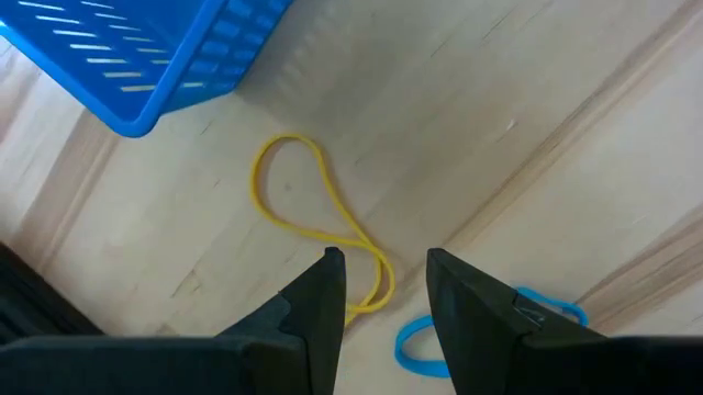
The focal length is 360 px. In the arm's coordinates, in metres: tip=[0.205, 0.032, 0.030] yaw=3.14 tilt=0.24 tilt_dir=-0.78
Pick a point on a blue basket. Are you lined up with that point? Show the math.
Blue basket: pixel (145, 56)
Spot straight below the gripper: (396, 227)
Gap right in the picture: about -0.093 m
Gap up in the picture: about 0.069 m
Picture right, in the arm's axes = (cos(yaw), sin(yaw)) = (cos(3.14), sin(3.14)) = (-1.000, 0.002)
Picture up, in the arm's axes = (-sin(yaw), cos(yaw)) = (-0.002, -1.000)
Move = gap right * picture right + gap up * picture up = -0.093 * (-1.000, 0.002) + 0.069 * (-0.002, -1.000) = (0.093, -0.069) m
New position = tip + move = (0.205, 0.032) + (0.093, -0.069) = (0.298, -0.037) m
Distance to move = sqrt(0.093^2 + (-0.069)^2) = 0.116 m
Lined up (within 0.02 m)? 0.116 >= 0.02, so no
